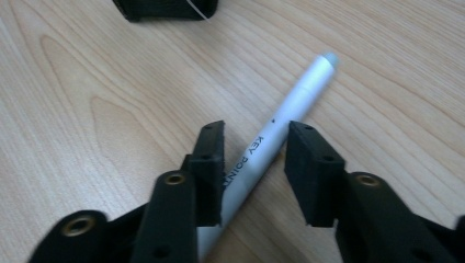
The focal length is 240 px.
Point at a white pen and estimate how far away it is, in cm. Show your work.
Location: (302, 93)
Edge pixels: (249, 144), (271, 160)
Span in pixels = √((271 − 249)² + (160 − 144)²) = 27 px
True span ≈ 1.2 cm
Distance = focal length × true span / span in pixels = 240 × 1.2 / 27 = 10.7 cm
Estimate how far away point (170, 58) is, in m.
0.14
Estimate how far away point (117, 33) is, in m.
0.14
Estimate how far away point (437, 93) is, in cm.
12.5
